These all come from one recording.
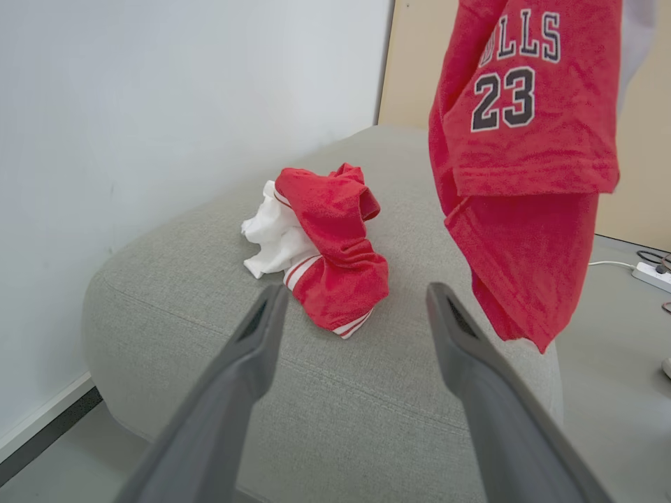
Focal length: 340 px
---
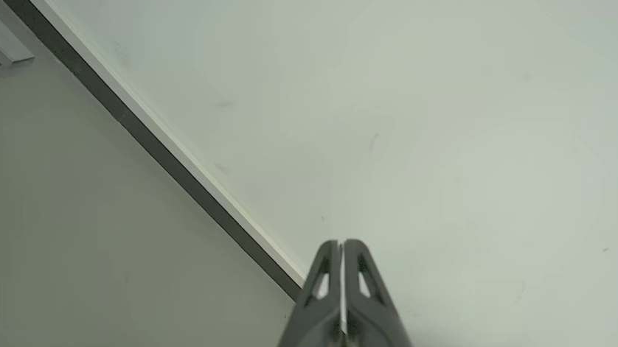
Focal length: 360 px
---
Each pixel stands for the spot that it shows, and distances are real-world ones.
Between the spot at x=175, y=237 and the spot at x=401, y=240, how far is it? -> 43.0 cm
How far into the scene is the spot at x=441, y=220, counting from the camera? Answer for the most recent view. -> 65.3 cm
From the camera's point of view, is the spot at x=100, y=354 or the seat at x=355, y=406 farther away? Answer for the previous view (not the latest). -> the spot at x=100, y=354
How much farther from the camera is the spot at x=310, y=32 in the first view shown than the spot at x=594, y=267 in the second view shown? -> 27.5 cm
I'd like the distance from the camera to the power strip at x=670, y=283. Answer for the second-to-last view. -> 108.6 cm
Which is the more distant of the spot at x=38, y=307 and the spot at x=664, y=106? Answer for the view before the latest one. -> the spot at x=664, y=106
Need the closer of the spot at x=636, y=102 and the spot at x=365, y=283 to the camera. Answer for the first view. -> the spot at x=365, y=283
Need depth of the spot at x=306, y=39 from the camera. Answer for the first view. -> 88.8 cm
